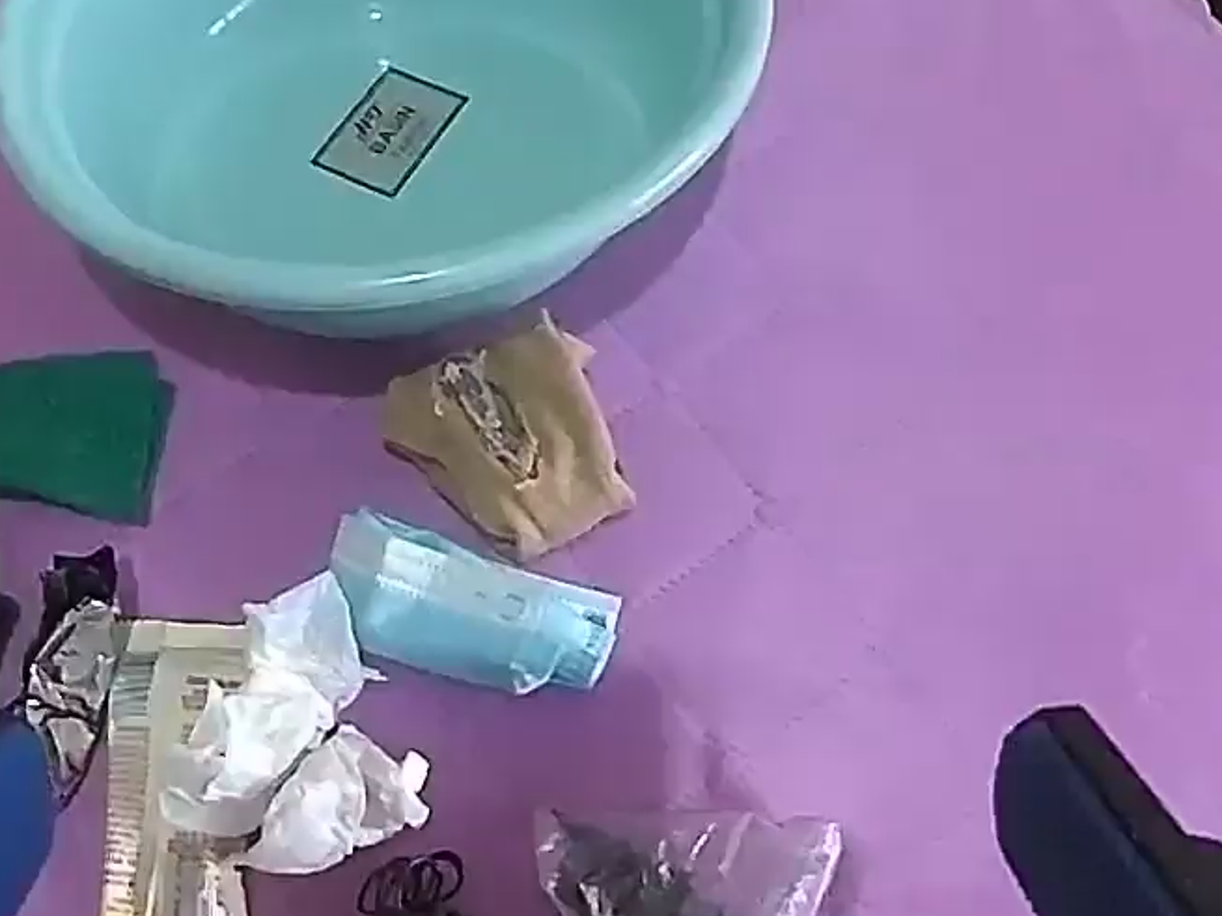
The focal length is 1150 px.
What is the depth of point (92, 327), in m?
0.410
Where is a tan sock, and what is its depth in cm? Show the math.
Pixel: (508, 426)
Opposite edges: (470, 355), (557, 545)
Size in the image = sqrt((557 - 470)**2 + (545 - 355)**2) = 209 px
Actual size ~ 6.6 cm
Depth = focal length * actual size / size in the image = 1150 * 6.6 / 209 = 36.3 cm
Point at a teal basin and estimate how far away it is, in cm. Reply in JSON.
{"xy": [362, 47], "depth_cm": 46.8}
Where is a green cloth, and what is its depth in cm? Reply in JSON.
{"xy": [62, 426], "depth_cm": 37.6}
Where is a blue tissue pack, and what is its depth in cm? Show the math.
Pixel: (435, 603)
Opposite edges: (330, 568), (606, 660)
Size in the image = sqrt((606 - 330)**2 + (660 - 568)**2) = 291 px
Actual size ~ 8.9 cm
Depth = focal length * actual size / size in the image = 1150 * 8.9 / 291 = 35.2 cm
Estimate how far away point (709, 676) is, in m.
0.345
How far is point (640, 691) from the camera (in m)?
0.344
